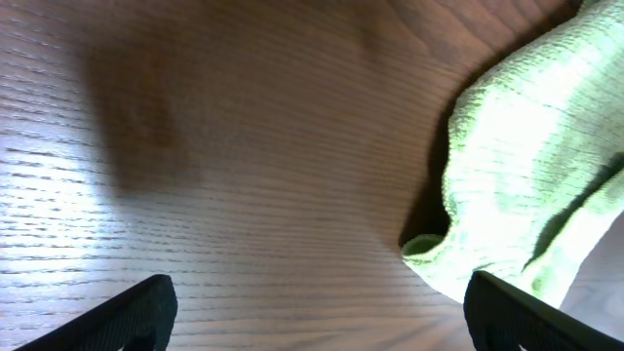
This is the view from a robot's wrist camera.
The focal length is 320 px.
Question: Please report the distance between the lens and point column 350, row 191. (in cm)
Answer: about 17.6 cm

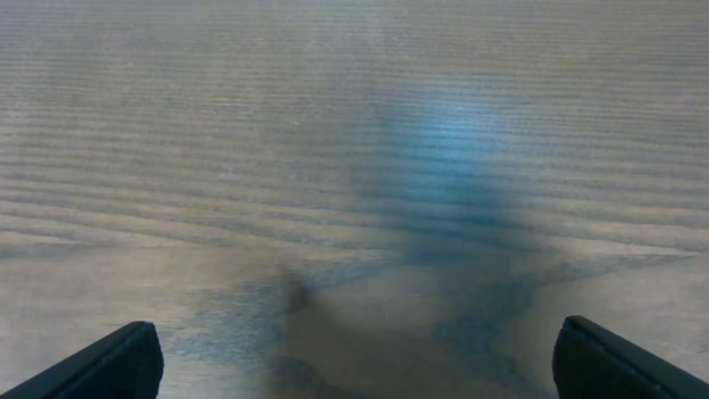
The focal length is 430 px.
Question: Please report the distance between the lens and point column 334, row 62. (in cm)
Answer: about 23.4 cm

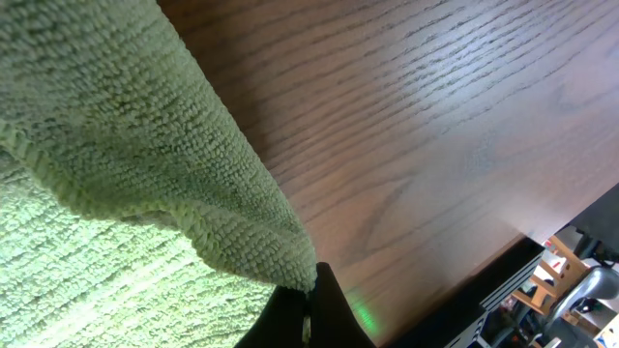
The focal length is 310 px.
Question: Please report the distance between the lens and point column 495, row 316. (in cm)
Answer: about 28.9 cm

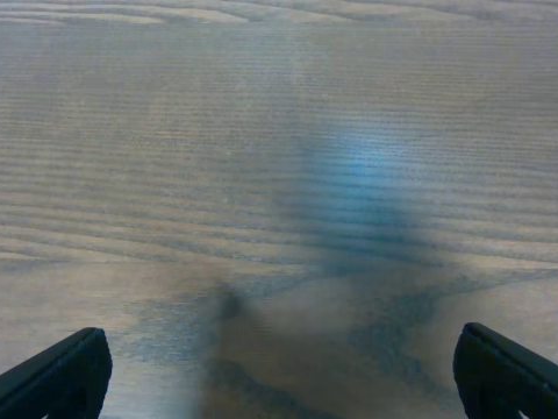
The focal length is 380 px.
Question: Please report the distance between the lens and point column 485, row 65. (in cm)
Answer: about 24.3 cm

